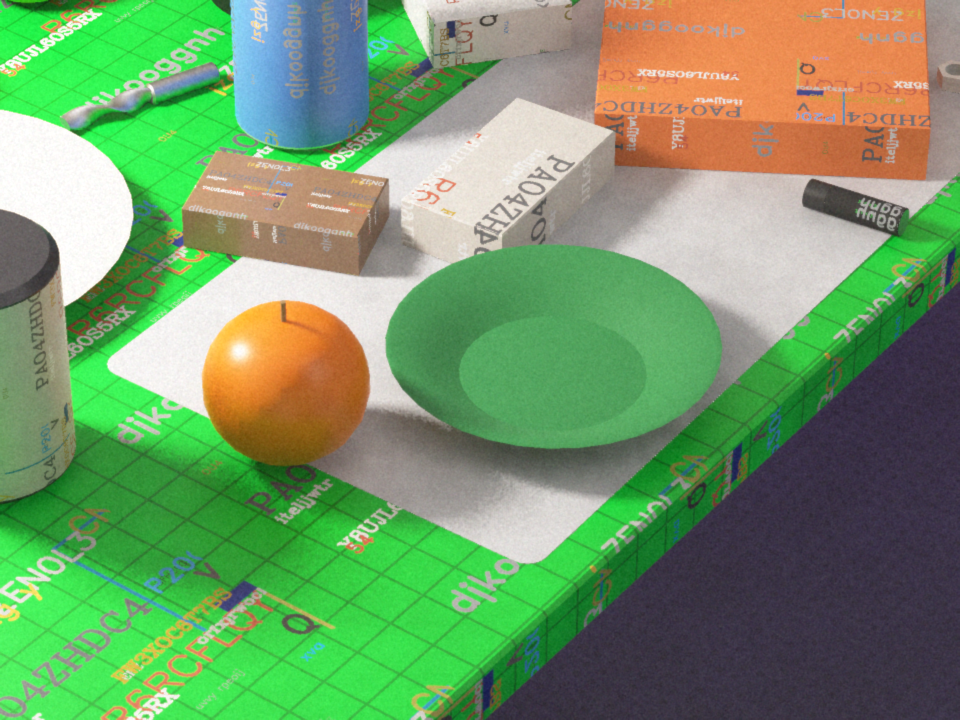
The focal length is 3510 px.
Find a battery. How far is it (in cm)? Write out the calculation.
Pixel: (855, 207)
Opposite edges: (804, 191), (907, 223)
Span in pixels = sqrt((907 - 804)^2 + (223 - 191)^2) = 108 px
Physical span ≈ 5.2 cm
Distance from the camera = focal length * physical span / span in pixels = 3510 * 5.2 / 108 = 169.0 cm
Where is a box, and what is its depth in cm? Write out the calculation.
Pixel: (286, 212)
Opposite edges: (189, 196), (382, 228)
Span in pixels = sqrt((382 - 189)^2 + (228 - 196)^2) = 196 px
Physical span ≈ 9.2 cm
Distance from the camera = focal length * physical span / span in pixels = 3510 * 9.2 / 196 = 164.8 cm
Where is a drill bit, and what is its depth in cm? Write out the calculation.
Pixel: (144, 96)
Opposite edges: (62, 124), (218, 70)
Span in pixels = sqrt((218 - 62)^2 + (124 - 70)^2) = 165 px
Physical span ≈ 8.6 cm
Distance from the camera = focal length * physical span / span in pixels = 3510 * 8.6 / 165 = 182.9 cm
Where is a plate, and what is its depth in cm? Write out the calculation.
Pixel: (553, 346)
Opposite edges: (386, 346), (721, 346)
Span in pixels = 721 - 386 = 335 px
Physical span ≈ 14.9 cm
Distance from the camera = focal length * physical span / span in pixels = 3510 * 14.9 / 335 = 156.1 cm
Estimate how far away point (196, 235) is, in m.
1.645
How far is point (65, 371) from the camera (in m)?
1.491
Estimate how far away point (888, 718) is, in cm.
249.2
